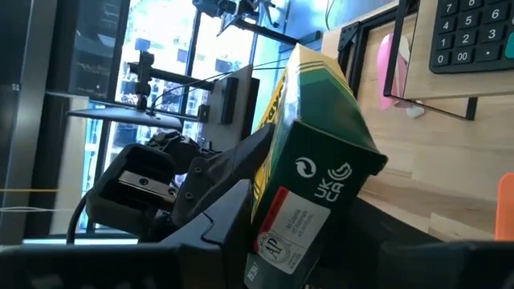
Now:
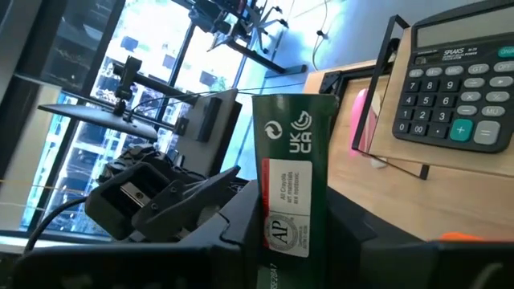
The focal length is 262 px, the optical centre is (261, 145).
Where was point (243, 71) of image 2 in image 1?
[256, 49]
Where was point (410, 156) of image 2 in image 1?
[456, 90]
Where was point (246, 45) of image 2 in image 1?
[255, 22]
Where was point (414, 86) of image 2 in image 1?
[452, 7]
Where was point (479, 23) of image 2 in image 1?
out of view
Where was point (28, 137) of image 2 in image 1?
[70, 149]
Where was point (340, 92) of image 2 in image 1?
[362, 45]
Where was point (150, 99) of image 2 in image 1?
[171, 96]
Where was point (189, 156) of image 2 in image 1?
[216, 141]
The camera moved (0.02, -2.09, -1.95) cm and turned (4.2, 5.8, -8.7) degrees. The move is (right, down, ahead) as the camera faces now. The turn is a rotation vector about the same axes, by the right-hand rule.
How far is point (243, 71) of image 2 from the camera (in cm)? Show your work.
Match in image 1: (256, 49)
Lens distortion: small
With the camera's turn undone = (256, 49) rotated by (-4.2, -5.8, 8.7) degrees = (243, 68)
Disparity in y = 68 - 71 = -3 px, too small to triangulate
Depth by eye: about 384.4 cm
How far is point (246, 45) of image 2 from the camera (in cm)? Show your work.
Match in image 1: (255, 22)
Lens distortion: small
With the camera's turn undone = (255, 22) rotated by (-4.2, -5.8, 8.7) degrees = (246, 43)
Disparity in y = 43 - 45 = -2 px, too small to triangulate
Depth by eye: about 340.0 cm
